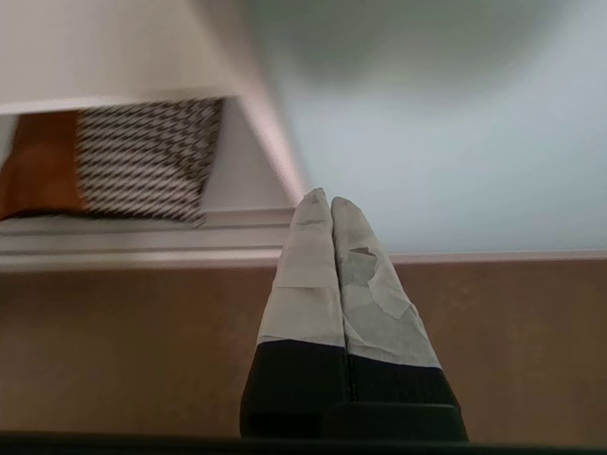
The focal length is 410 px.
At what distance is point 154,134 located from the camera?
69.2 cm

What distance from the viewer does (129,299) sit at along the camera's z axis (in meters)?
0.868

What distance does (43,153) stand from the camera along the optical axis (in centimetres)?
70.6

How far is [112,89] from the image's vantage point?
0.339m

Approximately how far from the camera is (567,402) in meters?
0.797

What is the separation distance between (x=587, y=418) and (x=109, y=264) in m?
0.988

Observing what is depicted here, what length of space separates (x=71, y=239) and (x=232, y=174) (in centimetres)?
36.5

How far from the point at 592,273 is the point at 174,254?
841 mm

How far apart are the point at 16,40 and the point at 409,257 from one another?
2.303 ft

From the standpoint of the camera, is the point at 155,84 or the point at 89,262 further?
the point at 89,262

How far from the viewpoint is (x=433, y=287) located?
83.7 cm

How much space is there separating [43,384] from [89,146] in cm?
53.2

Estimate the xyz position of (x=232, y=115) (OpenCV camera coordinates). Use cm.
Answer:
(-14.5, -22.9, 83.3)

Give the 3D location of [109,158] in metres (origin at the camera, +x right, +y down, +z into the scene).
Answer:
(-0.340, -0.121, 0.700)

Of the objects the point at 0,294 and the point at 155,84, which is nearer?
the point at 155,84

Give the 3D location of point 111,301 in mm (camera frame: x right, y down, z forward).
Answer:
(-418, 160, 871)

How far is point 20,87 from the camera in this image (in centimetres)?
34.9

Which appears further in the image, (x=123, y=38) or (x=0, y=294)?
(x=0, y=294)

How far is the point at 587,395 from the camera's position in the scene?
798 millimetres

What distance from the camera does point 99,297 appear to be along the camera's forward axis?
0.873 metres

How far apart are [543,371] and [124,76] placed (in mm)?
874
